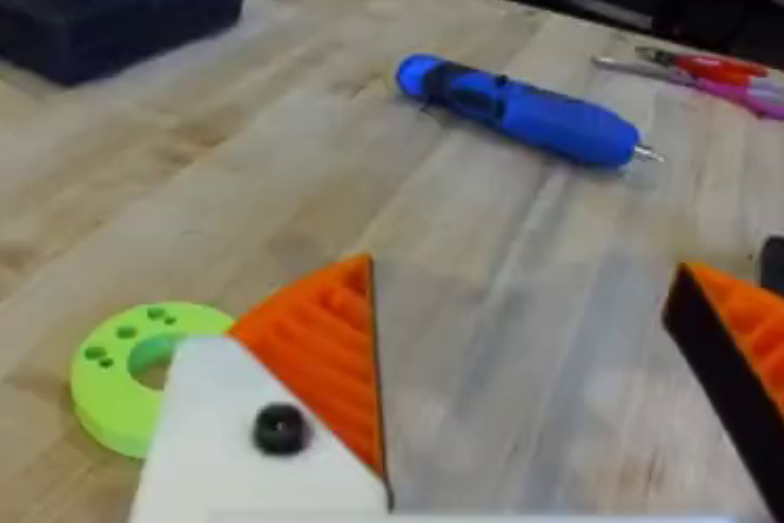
I need the width of the blue screwdriver.
[1] 7 cm
[2] 3 cm
[3] 9 cm
[4] 5 cm
4
what is distance of the blue screwdriver to the camera
[1] 61 cm
[2] 30 cm
1
Can u tell how long the blue screwdriver is
[1] 10 cm
[2] 23 cm
[3] 5 cm
2
